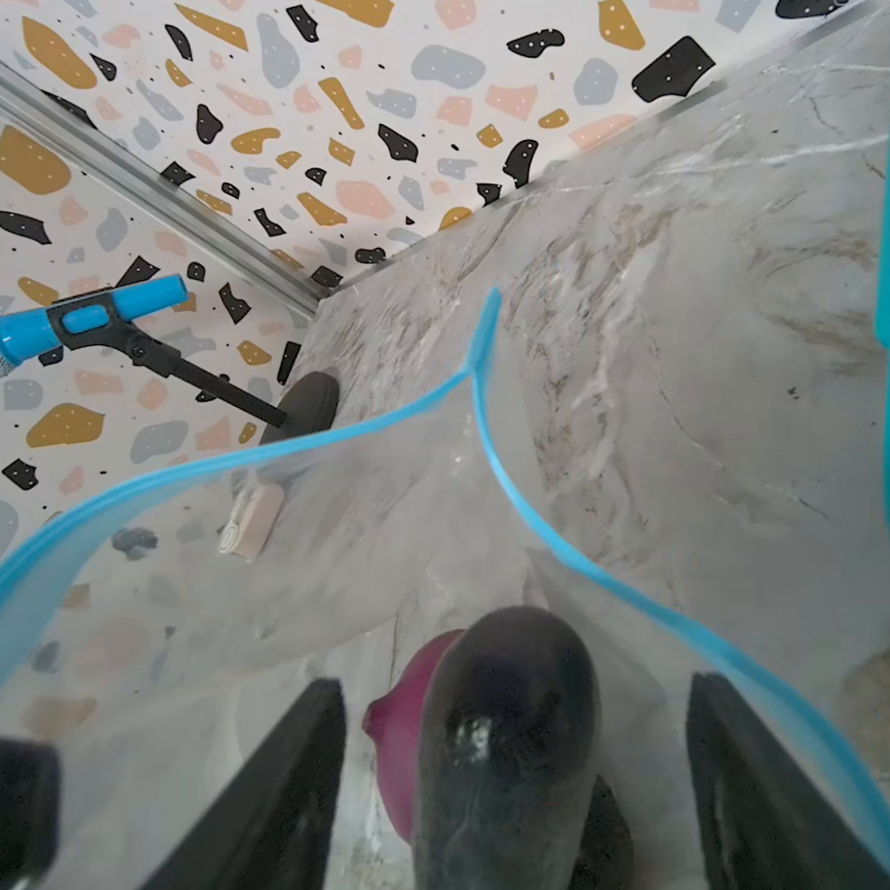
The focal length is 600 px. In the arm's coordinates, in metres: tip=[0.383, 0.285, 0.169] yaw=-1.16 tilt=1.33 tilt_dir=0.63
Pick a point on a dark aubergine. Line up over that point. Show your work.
Dark aubergine: pixel (509, 760)
Going straight down, the gripper lands at: (852, 833)
Gap right in the picture ≈ -0.027 m
Gap up in the picture ≈ 0.002 m
Picture right, in the arm's axes = (cos(yaw), sin(yaw)) = (cos(-1.16), sin(-1.16)) = (0.399, -0.917)
Picture up, in the arm's axes = (-sin(yaw), cos(yaw)) = (0.917, 0.399)
Move = gap right · picture right + gap up · picture up = -0.027 · (0.399, -0.917) + 0.002 · (0.917, 0.399) = (-0.009, 0.026) m
Goal = tip + move = (0.383, 0.285) + (-0.009, 0.026) = (0.374, 0.311) m
Distance to move = √((-0.009)² + 0.026²) = 0.028 m
Lined up already (within 0.02 m)? 0.028 ≥ 0.02, so no
